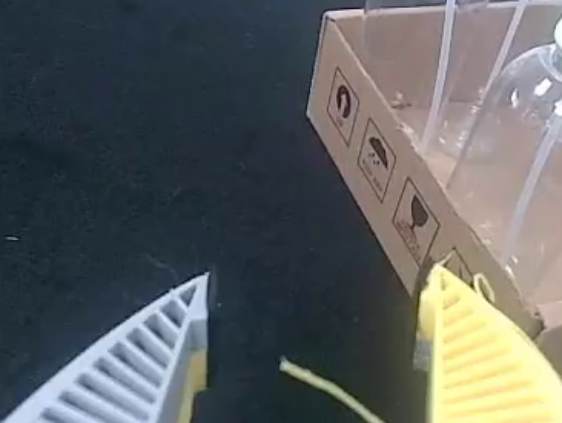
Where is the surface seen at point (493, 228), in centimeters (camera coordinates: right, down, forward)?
(6.9, 0.5, 22.4)

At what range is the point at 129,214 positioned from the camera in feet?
0.849

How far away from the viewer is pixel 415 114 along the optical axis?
11.71 inches

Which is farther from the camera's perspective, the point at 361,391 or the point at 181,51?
the point at 181,51

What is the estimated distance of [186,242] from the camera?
25.4cm

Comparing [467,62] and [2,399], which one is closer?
[2,399]

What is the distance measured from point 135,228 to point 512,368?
17.6 centimetres

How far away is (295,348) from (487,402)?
13.7 centimetres

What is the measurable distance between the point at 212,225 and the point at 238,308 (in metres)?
0.038

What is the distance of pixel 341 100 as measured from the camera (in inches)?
10.88

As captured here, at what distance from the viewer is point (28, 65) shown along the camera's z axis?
306mm

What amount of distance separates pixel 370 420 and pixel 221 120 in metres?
0.143

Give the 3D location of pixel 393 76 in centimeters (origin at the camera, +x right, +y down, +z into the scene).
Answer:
(4.6, -5.5, 27.8)

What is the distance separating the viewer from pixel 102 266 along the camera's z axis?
24.2 centimetres

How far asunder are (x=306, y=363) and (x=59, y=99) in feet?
0.513

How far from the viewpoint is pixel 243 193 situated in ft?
0.900

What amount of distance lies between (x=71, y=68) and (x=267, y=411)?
0.180m

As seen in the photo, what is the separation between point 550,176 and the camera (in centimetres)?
20.6

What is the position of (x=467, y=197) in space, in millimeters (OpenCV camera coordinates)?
(61, -5, 228)

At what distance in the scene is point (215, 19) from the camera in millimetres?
350

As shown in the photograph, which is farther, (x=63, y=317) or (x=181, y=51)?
(x=181, y=51)
